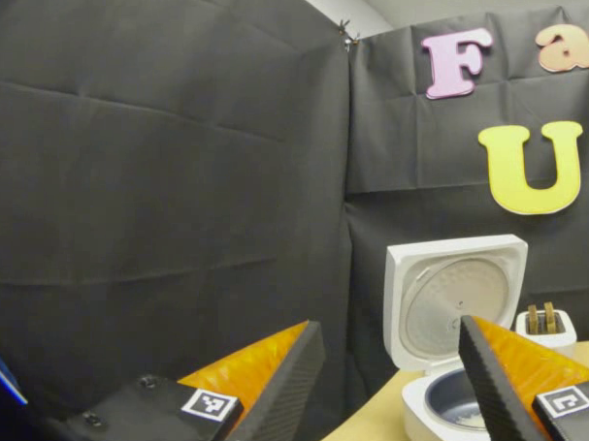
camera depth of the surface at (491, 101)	82 cm
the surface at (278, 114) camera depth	99 cm
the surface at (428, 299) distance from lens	44 cm
